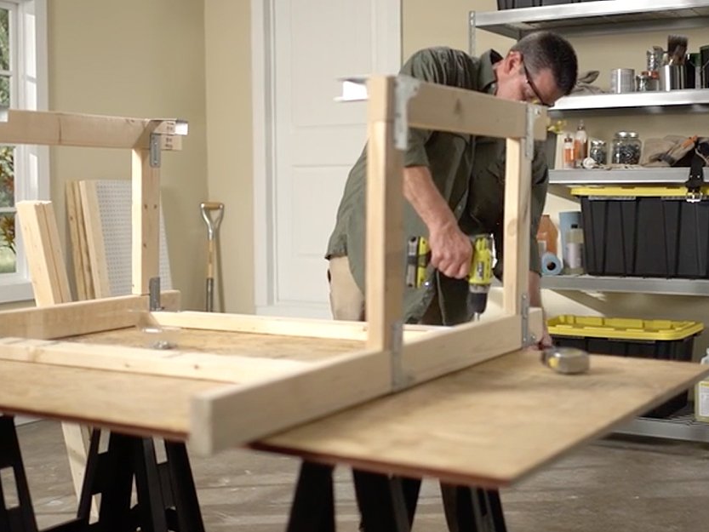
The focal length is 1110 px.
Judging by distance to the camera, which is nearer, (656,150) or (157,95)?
(656,150)

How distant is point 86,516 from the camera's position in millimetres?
2742

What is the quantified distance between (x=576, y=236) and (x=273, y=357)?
2.84 meters

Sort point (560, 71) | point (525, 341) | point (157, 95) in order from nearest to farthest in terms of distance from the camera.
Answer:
point (525, 341) < point (560, 71) < point (157, 95)

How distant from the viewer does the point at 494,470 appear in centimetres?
144

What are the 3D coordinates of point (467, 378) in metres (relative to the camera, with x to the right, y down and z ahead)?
(0.21, 0.21, 2.10)

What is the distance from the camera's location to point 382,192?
1.84 metres

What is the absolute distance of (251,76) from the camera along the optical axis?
6.22 m

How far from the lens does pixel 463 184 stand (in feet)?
10.7

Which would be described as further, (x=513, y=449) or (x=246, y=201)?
(x=246, y=201)

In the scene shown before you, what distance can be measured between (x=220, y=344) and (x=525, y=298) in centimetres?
69

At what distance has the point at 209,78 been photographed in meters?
6.39

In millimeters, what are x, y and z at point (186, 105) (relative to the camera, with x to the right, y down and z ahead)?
(-944, -906, 6256)

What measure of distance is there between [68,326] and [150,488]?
0.43 meters

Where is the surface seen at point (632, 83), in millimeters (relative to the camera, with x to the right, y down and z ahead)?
(1172, -767, 4652)

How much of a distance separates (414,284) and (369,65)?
365 centimetres

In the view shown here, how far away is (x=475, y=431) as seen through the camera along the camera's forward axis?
1652mm

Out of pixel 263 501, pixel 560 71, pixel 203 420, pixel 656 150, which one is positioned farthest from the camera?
pixel 656 150

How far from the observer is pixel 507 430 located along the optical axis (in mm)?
1663

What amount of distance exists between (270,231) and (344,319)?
8.97 feet

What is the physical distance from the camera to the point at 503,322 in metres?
2.36

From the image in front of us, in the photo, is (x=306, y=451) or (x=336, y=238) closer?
(x=306, y=451)

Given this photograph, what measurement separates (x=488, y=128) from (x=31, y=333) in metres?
1.15
